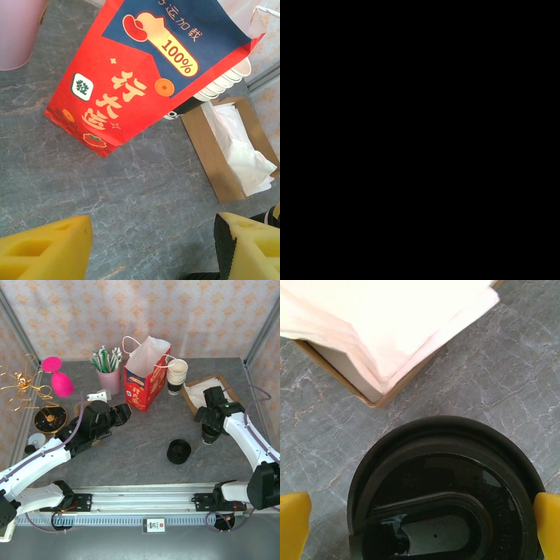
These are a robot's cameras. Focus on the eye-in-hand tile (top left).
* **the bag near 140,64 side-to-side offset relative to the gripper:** 1.2 cm to the left
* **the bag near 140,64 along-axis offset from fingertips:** 15.7 cm
